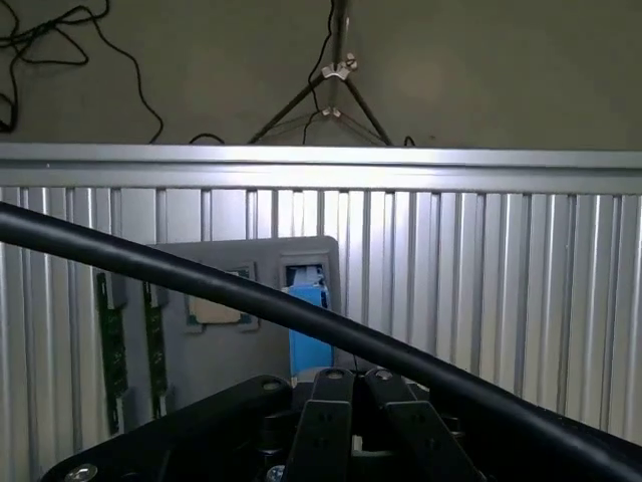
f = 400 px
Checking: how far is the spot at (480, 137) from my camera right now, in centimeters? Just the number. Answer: 118.9
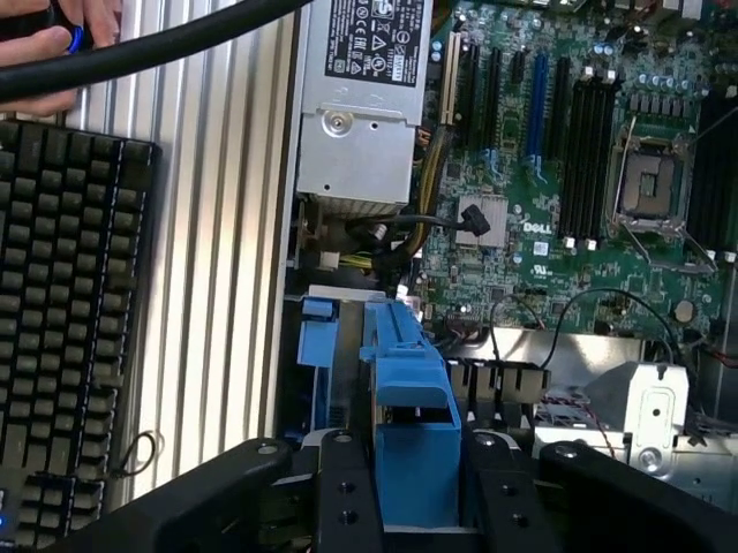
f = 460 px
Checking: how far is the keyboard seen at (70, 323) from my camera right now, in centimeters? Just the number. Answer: 37.6
